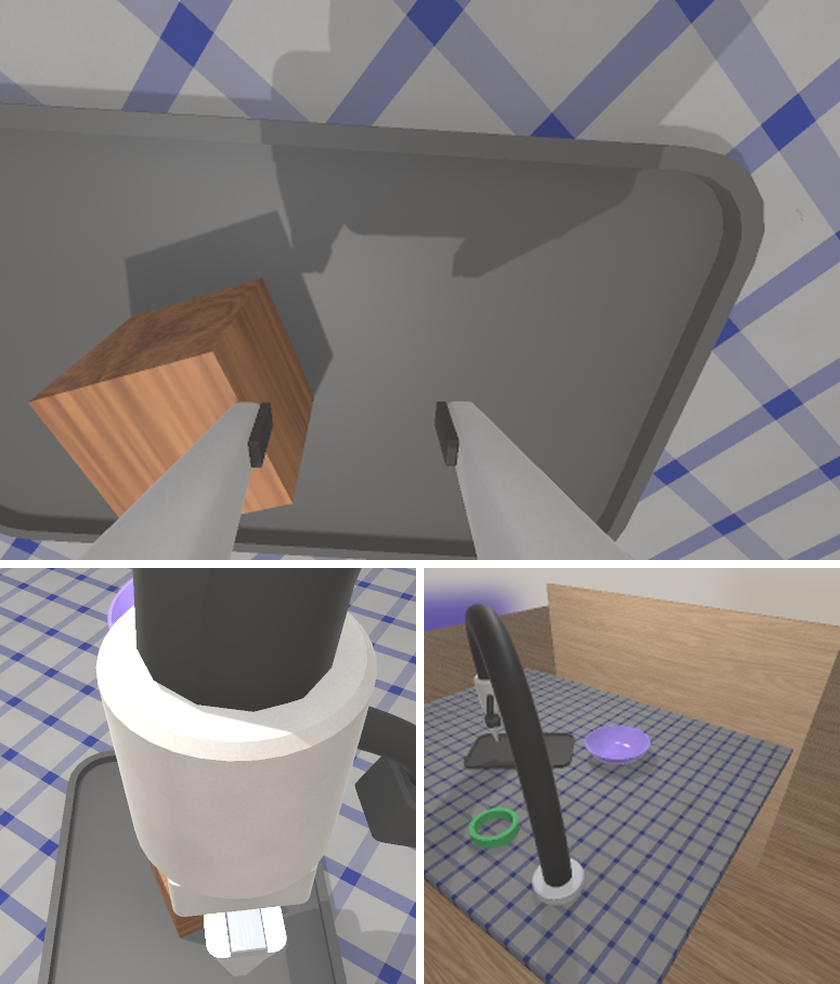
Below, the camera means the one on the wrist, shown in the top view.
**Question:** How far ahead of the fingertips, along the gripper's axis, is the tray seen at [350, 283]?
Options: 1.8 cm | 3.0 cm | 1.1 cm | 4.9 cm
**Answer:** 4.9 cm

